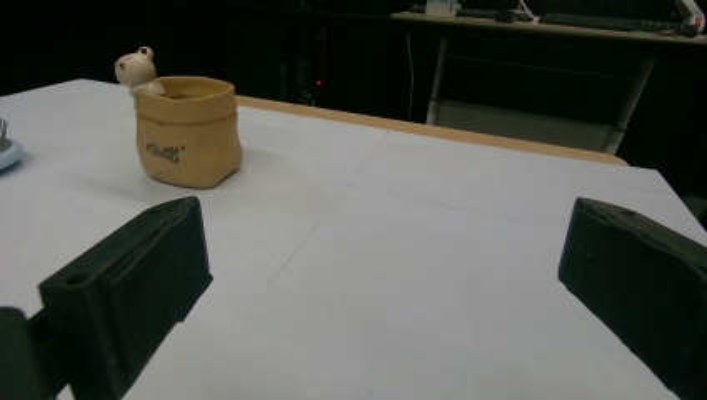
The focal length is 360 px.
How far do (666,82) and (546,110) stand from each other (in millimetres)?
416

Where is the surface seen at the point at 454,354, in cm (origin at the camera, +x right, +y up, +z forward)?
(5.0, -7.7, 17.9)

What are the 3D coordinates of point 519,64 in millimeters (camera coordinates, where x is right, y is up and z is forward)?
(730, 594, 1579)

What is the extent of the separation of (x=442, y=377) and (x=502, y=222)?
149mm

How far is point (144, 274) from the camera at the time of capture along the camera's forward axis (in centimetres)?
6.5

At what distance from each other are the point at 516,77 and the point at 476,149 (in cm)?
142.7

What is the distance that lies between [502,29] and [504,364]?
1.035 metres

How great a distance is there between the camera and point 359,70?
1794 mm

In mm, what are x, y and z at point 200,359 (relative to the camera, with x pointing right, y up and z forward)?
(-72, -75, 170)

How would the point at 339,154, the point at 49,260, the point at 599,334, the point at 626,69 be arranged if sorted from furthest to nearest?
the point at 626,69
the point at 339,154
the point at 49,260
the point at 599,334

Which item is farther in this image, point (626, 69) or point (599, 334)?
point (626, 69)

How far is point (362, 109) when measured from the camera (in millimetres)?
1834

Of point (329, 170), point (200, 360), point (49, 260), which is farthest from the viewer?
point (329, 170)

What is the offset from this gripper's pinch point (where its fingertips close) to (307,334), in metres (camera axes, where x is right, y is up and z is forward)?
(-0.032, -0.062, 0.073)

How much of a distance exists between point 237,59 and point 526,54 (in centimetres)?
121.6

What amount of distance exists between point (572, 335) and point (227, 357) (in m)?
0.177

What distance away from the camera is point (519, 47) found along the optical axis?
155.5 cm

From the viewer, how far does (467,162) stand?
37.5 centimetres

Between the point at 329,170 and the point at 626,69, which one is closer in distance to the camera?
the point at 329,170

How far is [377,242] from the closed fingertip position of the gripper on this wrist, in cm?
14.3

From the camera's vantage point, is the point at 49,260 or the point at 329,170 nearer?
the point at 49,260

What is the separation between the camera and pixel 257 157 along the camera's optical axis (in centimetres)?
36.3

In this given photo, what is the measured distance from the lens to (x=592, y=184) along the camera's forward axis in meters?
0.343

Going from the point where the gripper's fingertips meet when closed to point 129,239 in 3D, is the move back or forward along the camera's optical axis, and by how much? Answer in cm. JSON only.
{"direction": "back", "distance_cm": 4.5}

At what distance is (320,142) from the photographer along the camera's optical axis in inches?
15.96

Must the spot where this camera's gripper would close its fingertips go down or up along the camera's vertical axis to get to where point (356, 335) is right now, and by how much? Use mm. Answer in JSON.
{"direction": "down", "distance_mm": 63}

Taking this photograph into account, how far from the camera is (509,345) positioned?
0.606ft
